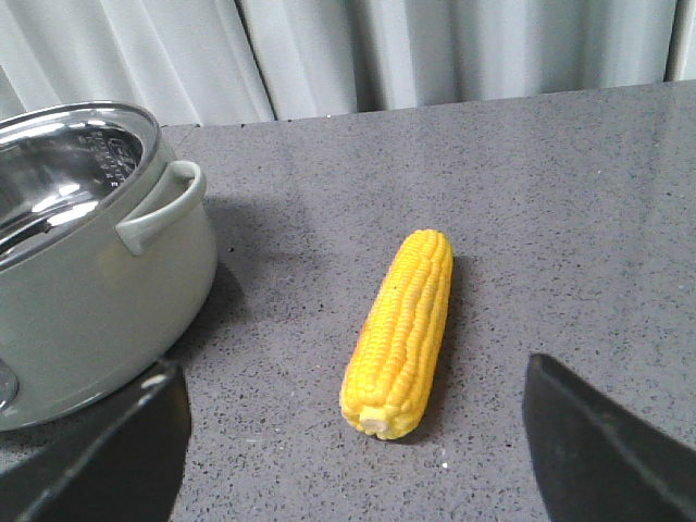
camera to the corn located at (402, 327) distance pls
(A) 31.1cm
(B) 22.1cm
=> (A)
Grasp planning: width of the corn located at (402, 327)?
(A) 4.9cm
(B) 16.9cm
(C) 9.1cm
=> (A)
